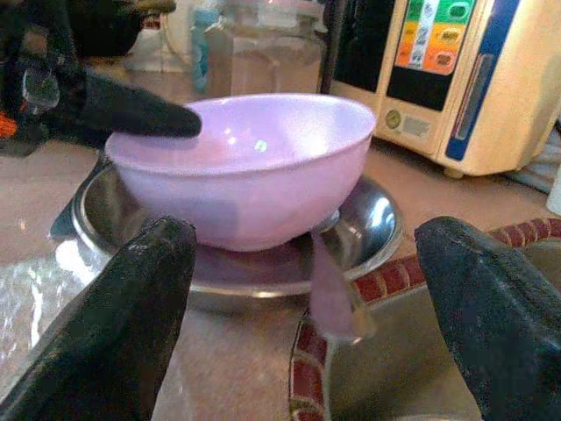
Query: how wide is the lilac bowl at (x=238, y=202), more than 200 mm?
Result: No
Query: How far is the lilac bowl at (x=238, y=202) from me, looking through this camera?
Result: Close to 5.7 in.
